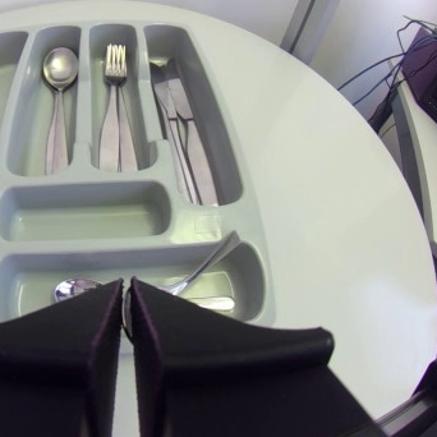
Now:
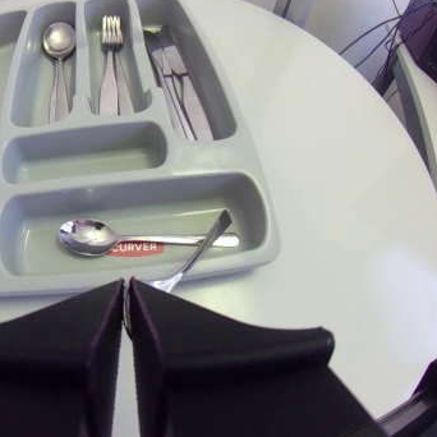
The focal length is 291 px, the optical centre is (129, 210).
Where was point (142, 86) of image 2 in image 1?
[146, 134]
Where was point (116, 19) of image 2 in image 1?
[122, 49]
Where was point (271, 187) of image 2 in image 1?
[269, 247]
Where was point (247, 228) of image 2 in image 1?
[244, 293]
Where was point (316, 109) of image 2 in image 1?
[319, 159]
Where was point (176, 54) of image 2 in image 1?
[182, 93]
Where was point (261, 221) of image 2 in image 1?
[259, 292]
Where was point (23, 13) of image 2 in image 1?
[25, 34]
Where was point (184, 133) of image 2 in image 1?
[187, 189]
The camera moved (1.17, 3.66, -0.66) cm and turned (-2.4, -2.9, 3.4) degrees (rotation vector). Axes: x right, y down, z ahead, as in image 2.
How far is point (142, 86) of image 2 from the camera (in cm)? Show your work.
In image 1: (146, 134)
Lens distortion: too large to triangulate
Estimated depth ≈ 26.4 cm
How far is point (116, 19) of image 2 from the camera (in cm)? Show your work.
In image 1: (122, 49)
Lens distortion: too large to triangulate
Estimated depth ≈ 33.0 cm
